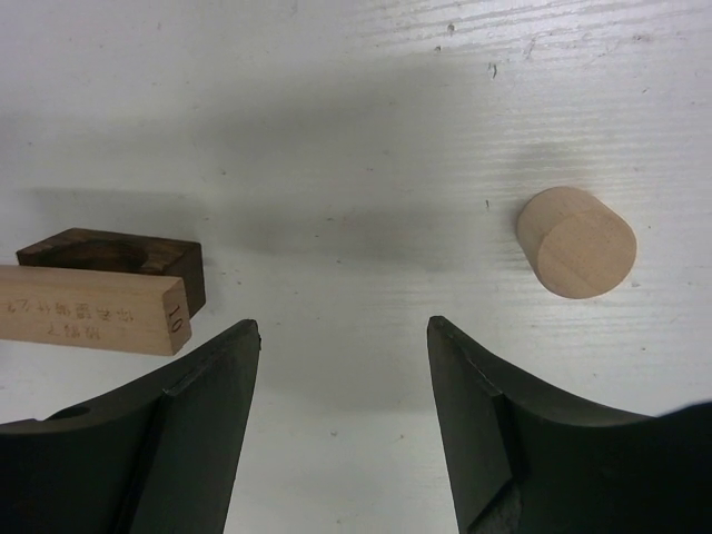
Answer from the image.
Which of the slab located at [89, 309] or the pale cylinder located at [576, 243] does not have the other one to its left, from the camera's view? the slab
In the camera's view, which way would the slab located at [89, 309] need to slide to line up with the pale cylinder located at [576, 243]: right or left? right
